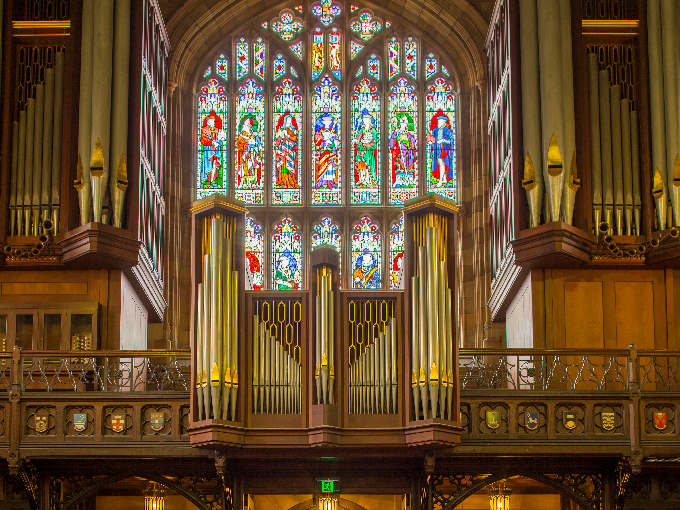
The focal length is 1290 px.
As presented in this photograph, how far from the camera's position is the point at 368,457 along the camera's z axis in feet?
55.8

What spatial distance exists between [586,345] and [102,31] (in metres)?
8.99

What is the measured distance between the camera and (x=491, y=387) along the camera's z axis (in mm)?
17594

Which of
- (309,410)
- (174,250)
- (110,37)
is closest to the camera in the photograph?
(309,410)

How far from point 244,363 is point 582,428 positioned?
4637mm

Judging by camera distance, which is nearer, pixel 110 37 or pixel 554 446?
pixel 554 446

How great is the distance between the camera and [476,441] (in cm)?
1727

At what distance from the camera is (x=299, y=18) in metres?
26.8

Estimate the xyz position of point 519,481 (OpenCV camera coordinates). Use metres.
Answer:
(2.78, 3.50, 20.03)

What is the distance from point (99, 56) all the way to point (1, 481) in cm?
674

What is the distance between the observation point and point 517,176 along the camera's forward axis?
65.5 ft

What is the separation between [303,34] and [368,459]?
11.6 meters

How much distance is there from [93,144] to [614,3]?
28.8ft

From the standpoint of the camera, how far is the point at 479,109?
25.4m

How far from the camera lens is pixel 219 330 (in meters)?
16.8

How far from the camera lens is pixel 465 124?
1018 inches

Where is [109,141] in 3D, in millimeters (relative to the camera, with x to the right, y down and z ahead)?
(-3592, -1769, 20033)

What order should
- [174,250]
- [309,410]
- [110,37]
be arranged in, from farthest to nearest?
1. [174,250]
2. [110,37]
3. [309,410]

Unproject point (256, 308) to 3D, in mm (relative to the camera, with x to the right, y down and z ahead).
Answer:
(-1114, 710, 17199)

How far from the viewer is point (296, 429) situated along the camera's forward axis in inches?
659

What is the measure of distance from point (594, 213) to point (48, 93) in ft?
28.8

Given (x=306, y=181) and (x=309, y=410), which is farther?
(x=306, y=181)

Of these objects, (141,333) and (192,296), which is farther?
(141,333)
